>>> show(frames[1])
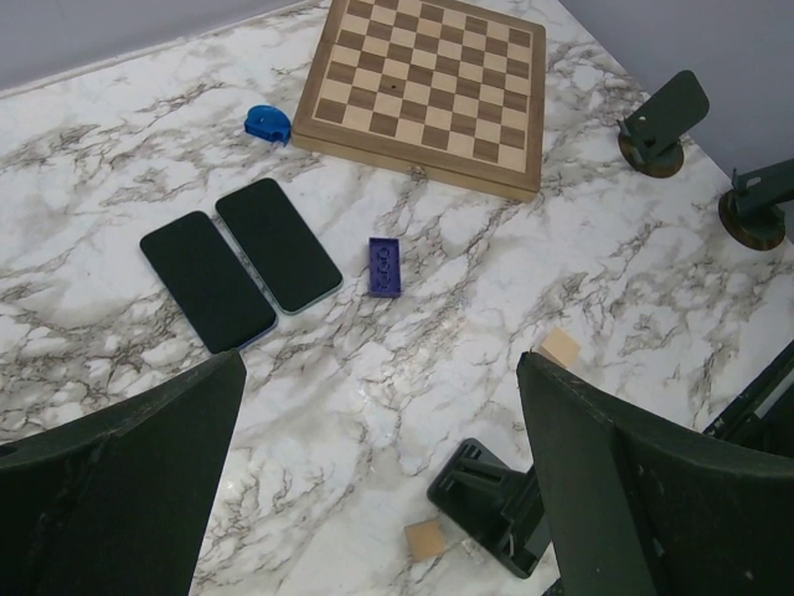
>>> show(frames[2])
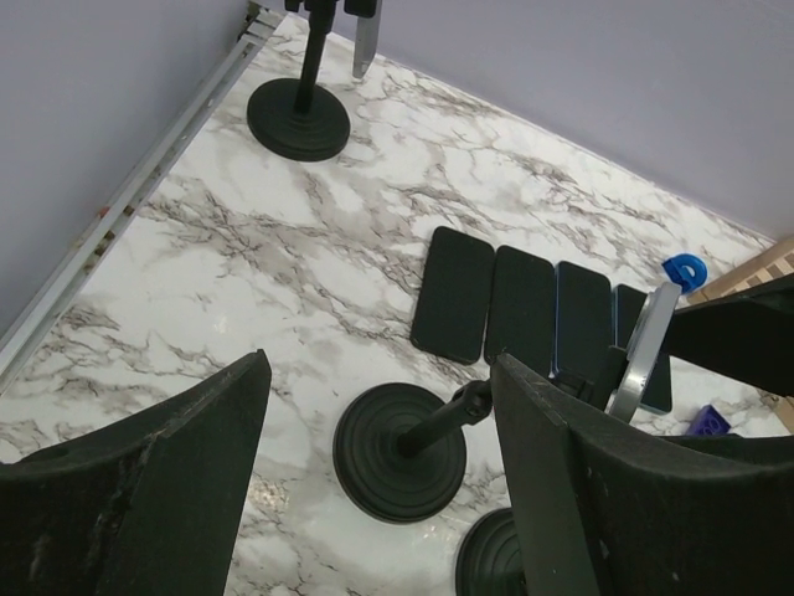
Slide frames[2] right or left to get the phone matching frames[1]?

left

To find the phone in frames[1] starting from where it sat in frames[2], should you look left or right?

left

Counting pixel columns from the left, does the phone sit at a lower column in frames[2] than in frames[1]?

no

